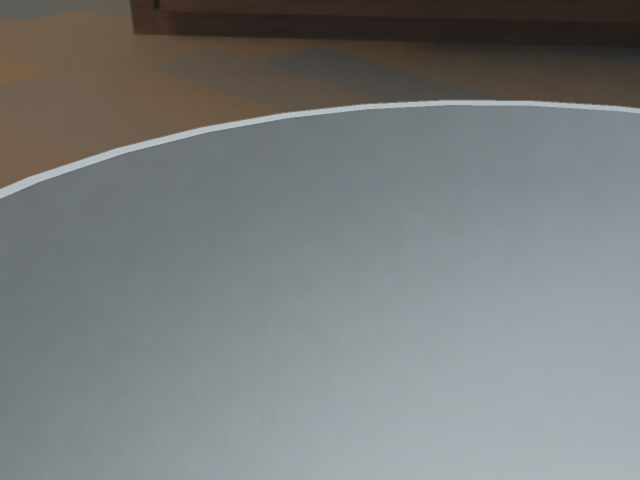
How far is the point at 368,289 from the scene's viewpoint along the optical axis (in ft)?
0.551

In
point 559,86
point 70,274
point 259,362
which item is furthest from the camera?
point 559,86

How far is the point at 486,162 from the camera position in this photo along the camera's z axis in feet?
0.543

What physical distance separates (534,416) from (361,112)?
7.2 cm

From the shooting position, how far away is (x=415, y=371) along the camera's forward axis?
0.167 metres

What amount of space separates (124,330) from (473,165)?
7.8 centimetres

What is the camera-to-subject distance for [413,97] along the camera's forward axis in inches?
16.25

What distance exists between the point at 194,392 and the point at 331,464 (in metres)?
0.031

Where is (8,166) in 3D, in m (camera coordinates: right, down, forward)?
(-0.131, -0.031, 0.336)

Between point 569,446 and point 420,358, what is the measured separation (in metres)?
0.034

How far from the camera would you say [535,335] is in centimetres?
16.8

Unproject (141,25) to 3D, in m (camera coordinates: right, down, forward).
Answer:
(-0.119, -0.143, 0.533)

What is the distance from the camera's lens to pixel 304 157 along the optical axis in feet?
0.523

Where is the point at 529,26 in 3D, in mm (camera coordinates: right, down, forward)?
(131, -133, 498)

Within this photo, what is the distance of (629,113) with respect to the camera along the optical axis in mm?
157

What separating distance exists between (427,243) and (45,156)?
0.229 m

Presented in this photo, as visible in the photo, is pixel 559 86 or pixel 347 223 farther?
pixel 559 86

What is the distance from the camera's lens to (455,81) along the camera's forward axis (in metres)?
0.437

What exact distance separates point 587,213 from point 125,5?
529mm

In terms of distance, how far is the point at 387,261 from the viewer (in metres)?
0.169

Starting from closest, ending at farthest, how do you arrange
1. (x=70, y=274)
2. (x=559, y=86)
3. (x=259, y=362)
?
(x=70, y=274), (x=259, y=362), (x=559, y=86)

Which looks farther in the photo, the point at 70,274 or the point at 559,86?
the point at 559,86
